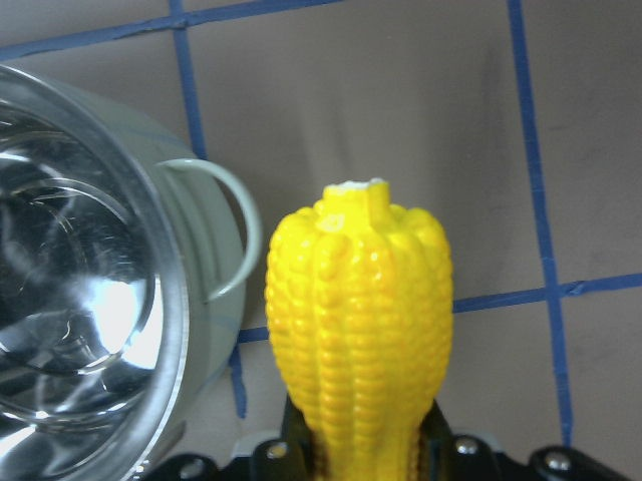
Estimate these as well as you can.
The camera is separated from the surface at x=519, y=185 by 13.4 inches.
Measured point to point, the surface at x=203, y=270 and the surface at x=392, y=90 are 7.8 inches apart.
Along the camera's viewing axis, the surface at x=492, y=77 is 13.2 inches out.
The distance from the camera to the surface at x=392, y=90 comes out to 13.3 inches.
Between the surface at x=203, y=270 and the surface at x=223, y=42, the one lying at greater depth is the surface at x=223, y=42.
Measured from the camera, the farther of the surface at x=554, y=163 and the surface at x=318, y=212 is the surface at x=554, y=163.
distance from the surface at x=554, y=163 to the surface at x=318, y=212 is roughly 11.1 inches
